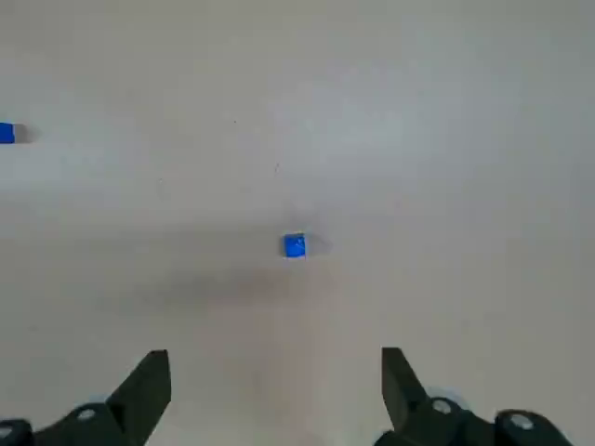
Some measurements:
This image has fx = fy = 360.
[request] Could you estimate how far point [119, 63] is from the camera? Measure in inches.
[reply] 22.4 inches.
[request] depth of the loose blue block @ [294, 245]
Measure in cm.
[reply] 57.9 centimetres.
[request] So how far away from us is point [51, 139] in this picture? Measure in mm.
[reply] 589 millimetres.
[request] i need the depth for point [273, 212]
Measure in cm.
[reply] 60.0 centimetres.
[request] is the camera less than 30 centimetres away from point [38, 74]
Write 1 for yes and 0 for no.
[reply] 0
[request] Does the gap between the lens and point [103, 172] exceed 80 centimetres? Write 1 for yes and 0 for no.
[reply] 0
